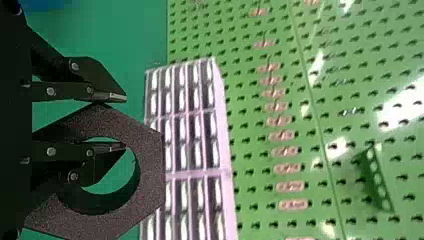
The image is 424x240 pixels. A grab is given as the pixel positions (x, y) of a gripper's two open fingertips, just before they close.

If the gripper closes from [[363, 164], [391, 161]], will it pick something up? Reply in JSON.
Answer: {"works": true}

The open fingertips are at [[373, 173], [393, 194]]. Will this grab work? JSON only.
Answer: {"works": false, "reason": "finger_hits_object"}

